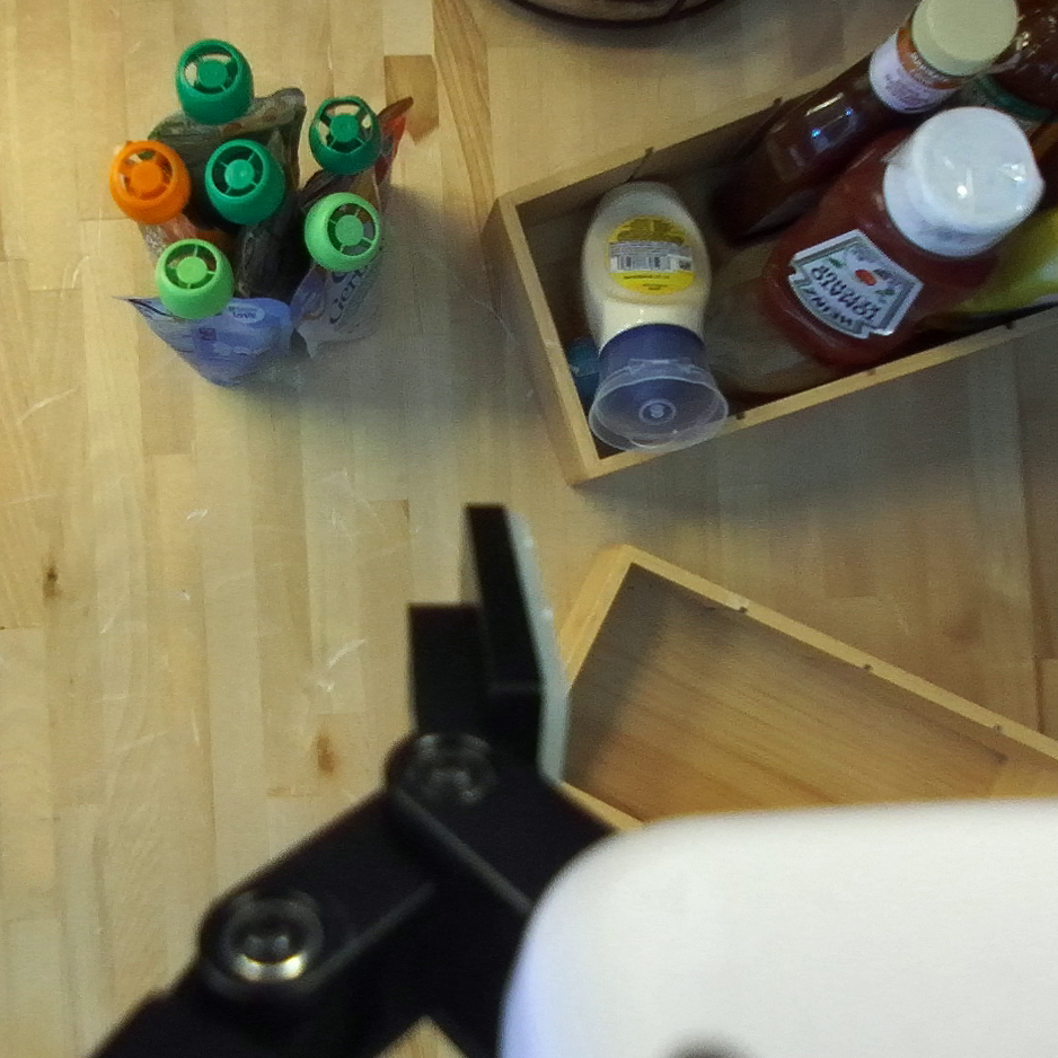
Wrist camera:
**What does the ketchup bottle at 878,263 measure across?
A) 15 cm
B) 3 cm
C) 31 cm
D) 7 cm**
D

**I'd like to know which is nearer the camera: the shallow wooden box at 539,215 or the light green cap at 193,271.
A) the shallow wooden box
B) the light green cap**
B

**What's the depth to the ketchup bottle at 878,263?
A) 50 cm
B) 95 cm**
A

